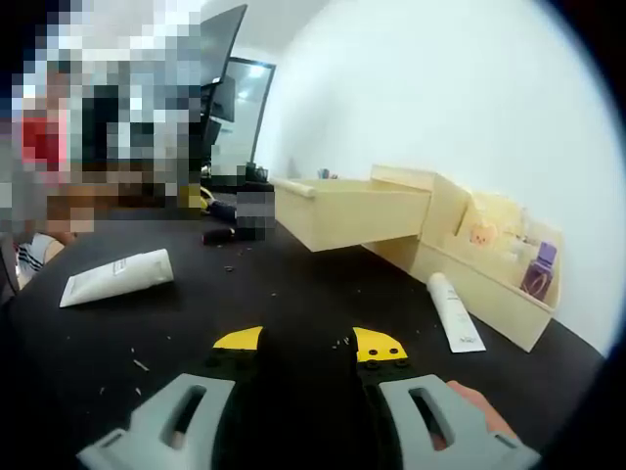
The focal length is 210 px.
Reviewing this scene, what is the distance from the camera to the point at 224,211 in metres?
0.352

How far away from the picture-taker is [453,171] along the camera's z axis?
385 millimetres

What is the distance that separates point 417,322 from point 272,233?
0.850ft

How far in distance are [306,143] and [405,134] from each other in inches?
27.28

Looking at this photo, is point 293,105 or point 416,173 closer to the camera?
point 416,173

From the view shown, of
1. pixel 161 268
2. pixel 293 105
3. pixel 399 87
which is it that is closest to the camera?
pixel 161 268

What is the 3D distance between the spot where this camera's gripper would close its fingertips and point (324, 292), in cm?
6.5

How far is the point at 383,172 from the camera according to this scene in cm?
32.1

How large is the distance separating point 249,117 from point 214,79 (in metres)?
2.042

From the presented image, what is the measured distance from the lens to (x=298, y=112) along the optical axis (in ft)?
3.977

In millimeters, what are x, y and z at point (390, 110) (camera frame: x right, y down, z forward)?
(257, -401, 544)

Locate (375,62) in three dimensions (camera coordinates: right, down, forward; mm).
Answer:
(251, -676, 571)

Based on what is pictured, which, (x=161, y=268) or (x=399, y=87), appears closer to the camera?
(x=161, y=268)

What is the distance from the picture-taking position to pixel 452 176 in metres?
0.388

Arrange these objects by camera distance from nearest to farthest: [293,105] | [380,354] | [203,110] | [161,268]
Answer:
[380,354] < [161,268] < [203,110] < [293,105]

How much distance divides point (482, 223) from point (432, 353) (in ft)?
0.843

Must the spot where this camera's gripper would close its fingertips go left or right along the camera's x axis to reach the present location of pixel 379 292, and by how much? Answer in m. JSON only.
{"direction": "right", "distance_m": 0.062}

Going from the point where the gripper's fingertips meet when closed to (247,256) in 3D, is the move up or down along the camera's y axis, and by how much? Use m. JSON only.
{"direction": "up", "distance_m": 0.030}

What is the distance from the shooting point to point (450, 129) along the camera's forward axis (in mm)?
374

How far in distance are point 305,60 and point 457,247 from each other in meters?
1.670

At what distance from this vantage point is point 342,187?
1.043 ft

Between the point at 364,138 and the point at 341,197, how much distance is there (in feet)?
1.952

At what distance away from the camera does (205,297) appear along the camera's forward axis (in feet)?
0.476

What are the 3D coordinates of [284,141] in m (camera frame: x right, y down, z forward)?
(-0.203, -0.701, 1.440)

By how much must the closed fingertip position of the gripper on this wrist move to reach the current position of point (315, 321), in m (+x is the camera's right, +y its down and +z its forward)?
(-0.008, 0.011, 0.020)

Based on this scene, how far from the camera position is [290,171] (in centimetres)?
129.0

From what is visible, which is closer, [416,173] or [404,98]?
[416,173]
